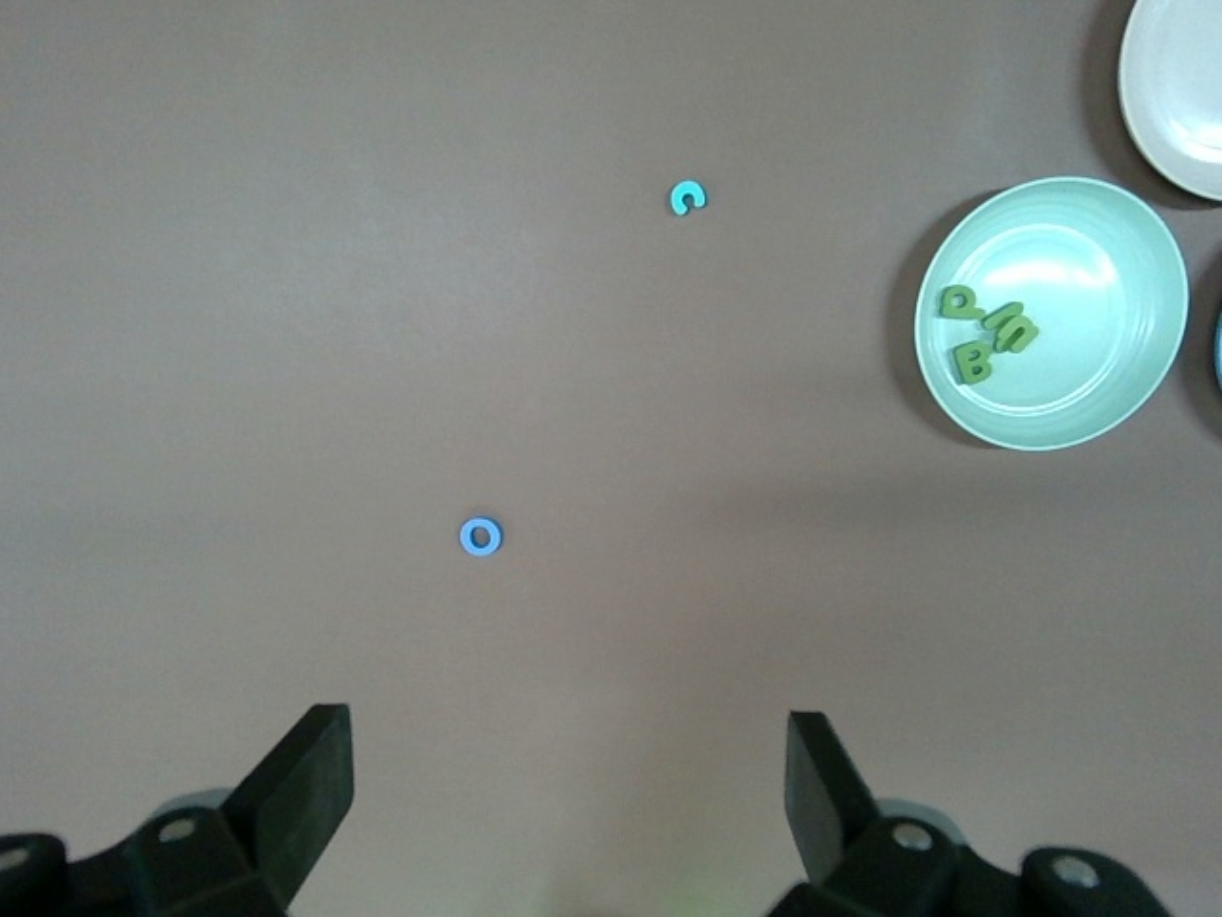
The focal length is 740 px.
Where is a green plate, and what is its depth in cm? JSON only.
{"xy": [1066, 339], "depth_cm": 56.1}
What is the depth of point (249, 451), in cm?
60.3
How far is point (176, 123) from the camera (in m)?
0.551
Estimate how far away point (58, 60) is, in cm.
54.3
